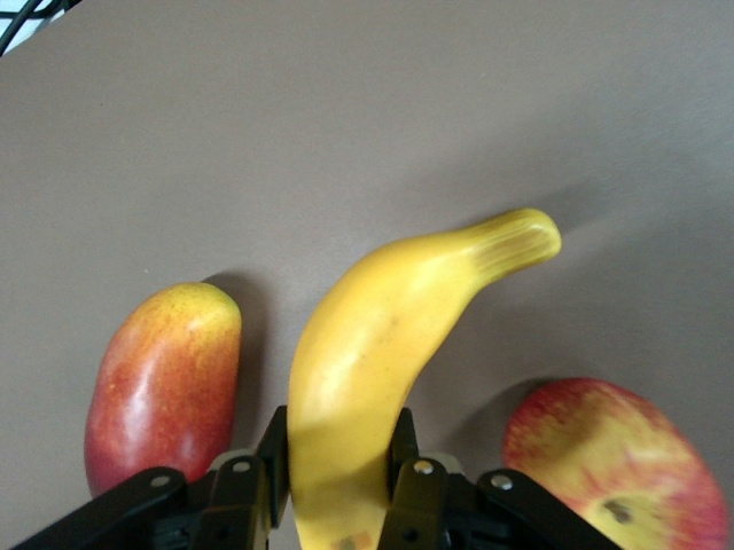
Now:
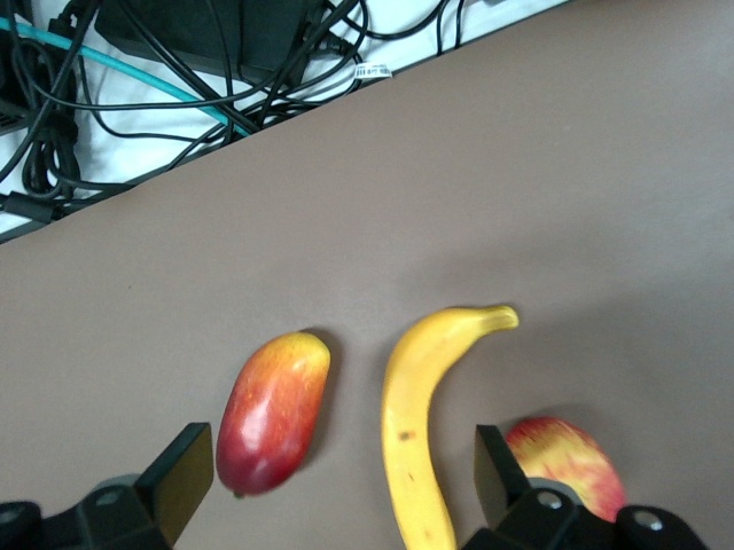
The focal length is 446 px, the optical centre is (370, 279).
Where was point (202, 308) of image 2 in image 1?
[68, 263]
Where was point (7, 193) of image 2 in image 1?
out of view
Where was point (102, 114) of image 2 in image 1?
out of view
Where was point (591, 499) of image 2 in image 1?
[667, 519]
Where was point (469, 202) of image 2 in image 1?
[434, 52]
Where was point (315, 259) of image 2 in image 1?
[213, 172]
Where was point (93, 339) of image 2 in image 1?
out of view
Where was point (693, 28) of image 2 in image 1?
out of view
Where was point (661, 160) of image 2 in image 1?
out of view
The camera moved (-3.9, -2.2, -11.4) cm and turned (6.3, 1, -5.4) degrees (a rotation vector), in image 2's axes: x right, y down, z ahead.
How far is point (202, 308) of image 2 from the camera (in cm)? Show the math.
Match in image 1: (68, 263)
Lens distortion: small
Without the rotation = (68, 263) rotated by (-6.3, -1, 5.4) degrees = (58, 283)
Parallax in x = 58 − 202 = -144 px
Pixels from centre = 58 − 370 = -312 px
Depth = (focal length × move right − pixels from centre × move ahead) / parallax = (446 × (-3.9) − (-312) × (-11.4)) / (-144) = (-1739.4 − 3556.8) / (-144) = -5296.2 / (-144) = 36.8 cm
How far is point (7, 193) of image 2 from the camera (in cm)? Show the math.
Match in image 1: out of view, so can't triangulate
Depth ≈ 39.7 cm
